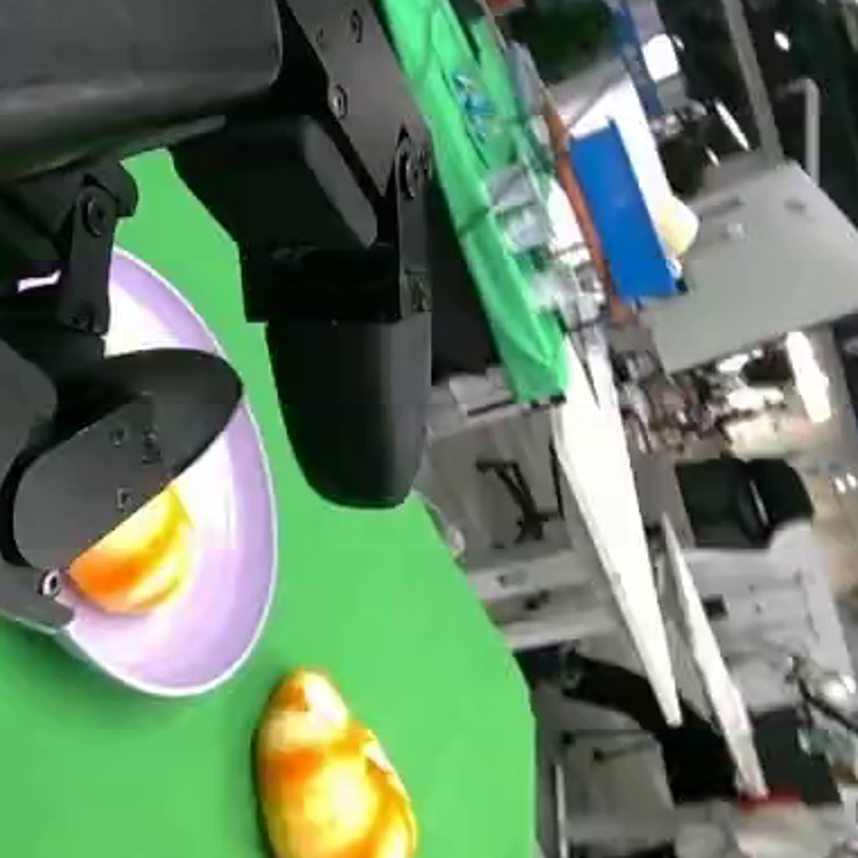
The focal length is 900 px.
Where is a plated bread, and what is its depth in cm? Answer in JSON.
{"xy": [129, 552], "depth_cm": 33.2}
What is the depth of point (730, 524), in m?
3.166
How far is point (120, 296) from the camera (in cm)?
42.3
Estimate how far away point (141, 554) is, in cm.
33.5
